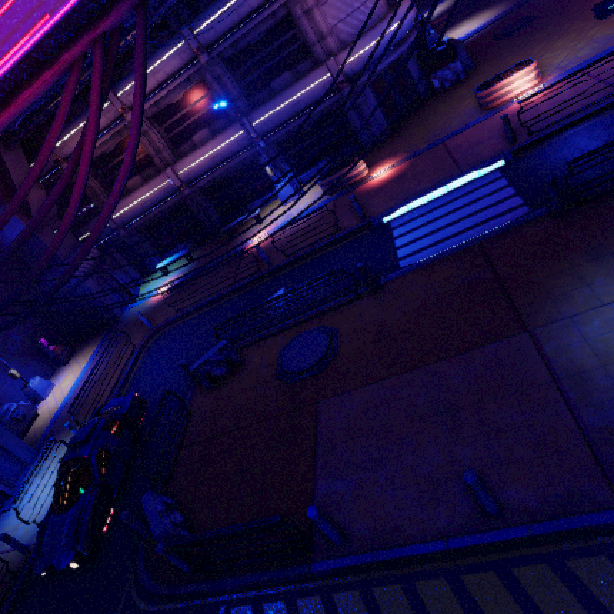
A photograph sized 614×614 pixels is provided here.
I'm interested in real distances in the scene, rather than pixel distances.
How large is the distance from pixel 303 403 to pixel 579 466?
19.9 ft

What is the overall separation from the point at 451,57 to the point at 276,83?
39.2 ft

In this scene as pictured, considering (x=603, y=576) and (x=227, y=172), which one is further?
(x=227, y=172)

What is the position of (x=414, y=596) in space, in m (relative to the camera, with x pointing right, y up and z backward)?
(1.64, -4.54, -7.55)

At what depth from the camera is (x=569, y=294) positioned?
10.2 m

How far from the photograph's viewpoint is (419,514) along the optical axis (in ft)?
27.1

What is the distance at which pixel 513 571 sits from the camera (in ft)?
23.5

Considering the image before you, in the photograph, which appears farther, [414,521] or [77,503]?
[77,503]

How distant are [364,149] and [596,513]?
781 inches

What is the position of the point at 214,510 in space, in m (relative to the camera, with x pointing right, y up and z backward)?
(-2.22, -4.76, -10.71)

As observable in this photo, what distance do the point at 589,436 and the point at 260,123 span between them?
19.2 m

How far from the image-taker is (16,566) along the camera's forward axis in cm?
1305

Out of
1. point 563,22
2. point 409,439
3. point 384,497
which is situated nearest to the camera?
point 384,497

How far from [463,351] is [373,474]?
335cm

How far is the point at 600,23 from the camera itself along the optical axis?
19.6 meters

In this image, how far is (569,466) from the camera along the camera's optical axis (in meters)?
7.68

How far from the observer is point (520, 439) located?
8.38 metres

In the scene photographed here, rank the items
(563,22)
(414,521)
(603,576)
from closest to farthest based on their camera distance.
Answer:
(603,576), (414,521), (563,22)

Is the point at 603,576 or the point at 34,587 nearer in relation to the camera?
the point at 603,576

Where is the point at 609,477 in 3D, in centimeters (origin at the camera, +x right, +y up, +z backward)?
(438, -249, -729)

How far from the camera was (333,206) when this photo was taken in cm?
2039

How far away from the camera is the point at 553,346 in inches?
371

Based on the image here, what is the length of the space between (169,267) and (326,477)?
20.2m
